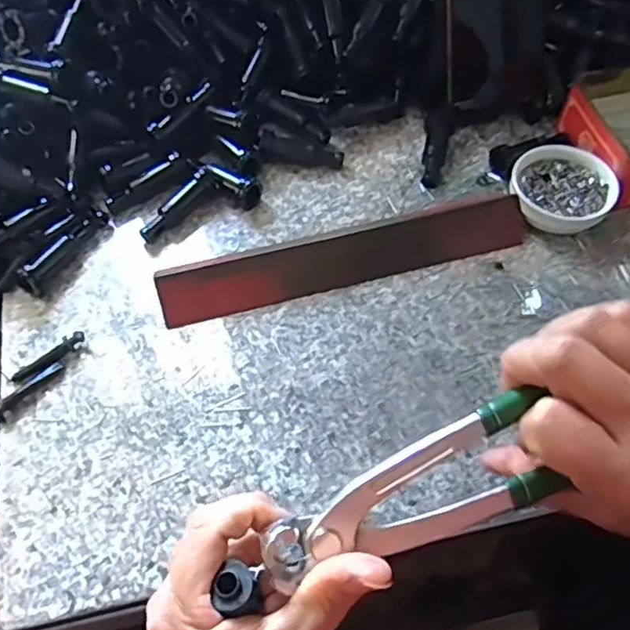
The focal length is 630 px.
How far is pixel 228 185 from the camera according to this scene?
47.4 centimetres

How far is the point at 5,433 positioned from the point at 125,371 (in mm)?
81

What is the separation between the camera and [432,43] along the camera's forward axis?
0.506 metres

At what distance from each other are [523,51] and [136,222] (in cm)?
33.9

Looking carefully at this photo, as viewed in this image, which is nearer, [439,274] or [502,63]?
[439,274]

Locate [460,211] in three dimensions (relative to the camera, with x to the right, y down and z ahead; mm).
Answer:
(105, -75, 461)

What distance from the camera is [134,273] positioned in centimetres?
45.4

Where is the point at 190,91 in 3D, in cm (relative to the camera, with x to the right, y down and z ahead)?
(-10.3, -18.4, 51.9)

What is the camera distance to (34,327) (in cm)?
42.5

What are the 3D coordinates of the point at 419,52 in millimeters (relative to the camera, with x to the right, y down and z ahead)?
(84, -211, 514)

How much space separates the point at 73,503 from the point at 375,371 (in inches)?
7.85

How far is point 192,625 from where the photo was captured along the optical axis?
0.228 metres

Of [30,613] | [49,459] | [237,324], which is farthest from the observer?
[237,324]

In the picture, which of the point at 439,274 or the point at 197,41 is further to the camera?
the point at 197,41

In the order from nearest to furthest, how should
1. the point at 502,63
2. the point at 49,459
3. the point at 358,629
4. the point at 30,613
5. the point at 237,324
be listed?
the point at 30,613 → the point at 49,459 → the point at 237,324 → the point at 502,63 → the point at 358,629

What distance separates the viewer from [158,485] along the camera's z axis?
1.196 feet

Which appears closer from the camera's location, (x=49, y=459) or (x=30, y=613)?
(x=30, y=613)

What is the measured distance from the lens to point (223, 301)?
43.1cm

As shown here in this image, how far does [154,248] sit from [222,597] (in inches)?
11.53

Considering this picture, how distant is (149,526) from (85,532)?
36 millimetres

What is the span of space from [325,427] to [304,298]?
0.098 m

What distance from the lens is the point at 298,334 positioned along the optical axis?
0.423 meters

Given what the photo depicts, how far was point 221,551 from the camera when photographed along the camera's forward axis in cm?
24.2
